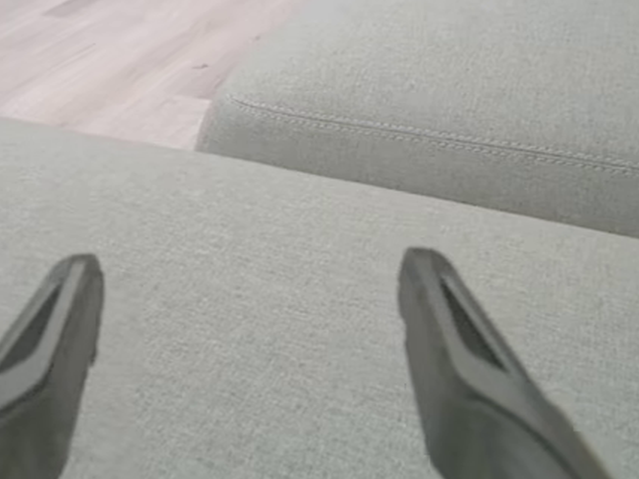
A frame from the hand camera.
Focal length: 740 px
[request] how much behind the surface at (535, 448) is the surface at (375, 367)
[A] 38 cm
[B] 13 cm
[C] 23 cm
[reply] [C]
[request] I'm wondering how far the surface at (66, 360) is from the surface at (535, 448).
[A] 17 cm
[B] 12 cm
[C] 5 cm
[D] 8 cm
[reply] [C]
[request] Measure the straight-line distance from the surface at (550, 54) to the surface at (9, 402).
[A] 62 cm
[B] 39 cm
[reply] [A]
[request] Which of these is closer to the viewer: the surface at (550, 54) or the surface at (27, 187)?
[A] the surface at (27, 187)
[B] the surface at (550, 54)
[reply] [A]
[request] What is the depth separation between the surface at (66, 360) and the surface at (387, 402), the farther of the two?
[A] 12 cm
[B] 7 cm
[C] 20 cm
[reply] [C]
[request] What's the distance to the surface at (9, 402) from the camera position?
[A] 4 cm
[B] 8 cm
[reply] [B]
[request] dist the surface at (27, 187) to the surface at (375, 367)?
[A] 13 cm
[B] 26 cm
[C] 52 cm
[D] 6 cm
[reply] [B]
